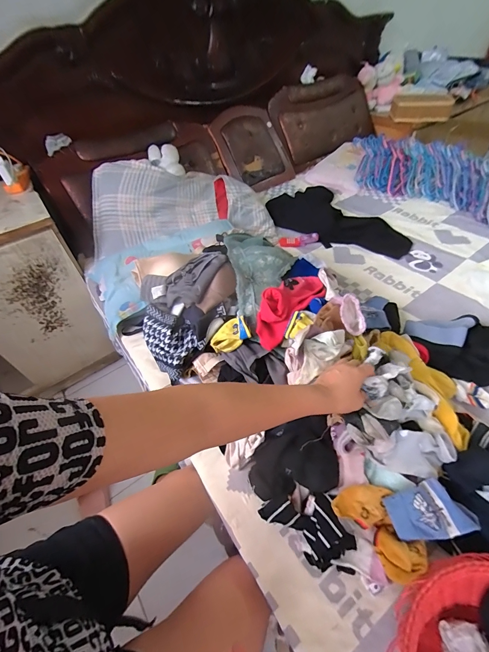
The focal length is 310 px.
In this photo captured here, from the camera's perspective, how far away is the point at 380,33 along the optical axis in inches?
66.34

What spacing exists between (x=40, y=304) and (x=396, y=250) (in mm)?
1227

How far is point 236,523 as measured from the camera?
1.797 feet

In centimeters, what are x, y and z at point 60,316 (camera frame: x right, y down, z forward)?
(-65.3, -3.4, 108.1)

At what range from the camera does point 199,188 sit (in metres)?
1.162

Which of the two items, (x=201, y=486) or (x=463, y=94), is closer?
(x=201, y=486)

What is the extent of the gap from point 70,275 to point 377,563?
3.642 feet

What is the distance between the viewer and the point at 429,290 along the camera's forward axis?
0.927 m

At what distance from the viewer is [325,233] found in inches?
45.20

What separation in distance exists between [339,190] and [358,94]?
2.360 feet

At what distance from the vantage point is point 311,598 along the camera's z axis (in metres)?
0.471

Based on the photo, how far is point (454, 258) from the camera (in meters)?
1.003

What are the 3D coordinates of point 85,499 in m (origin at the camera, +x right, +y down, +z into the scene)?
(-0.448, 0.487, 0.858)

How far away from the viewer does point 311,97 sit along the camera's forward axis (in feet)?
5.061

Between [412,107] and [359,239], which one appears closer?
[359,239]

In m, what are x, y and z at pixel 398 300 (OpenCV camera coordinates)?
(0.456, -0.075, 0.906)

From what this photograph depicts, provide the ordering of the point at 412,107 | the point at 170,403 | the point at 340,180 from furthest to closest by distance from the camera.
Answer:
the point at 412,107 > the point at 340,180 > the point at 170,403

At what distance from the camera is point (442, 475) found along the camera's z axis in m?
0.534

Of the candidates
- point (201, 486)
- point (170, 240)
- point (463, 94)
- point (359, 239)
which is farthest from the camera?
point (463, 94)

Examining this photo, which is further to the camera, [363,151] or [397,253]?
[363,151]

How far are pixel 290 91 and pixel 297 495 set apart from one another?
5.708 feet

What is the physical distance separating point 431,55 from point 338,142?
34.94 inches

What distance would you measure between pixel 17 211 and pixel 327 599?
4.030 feet
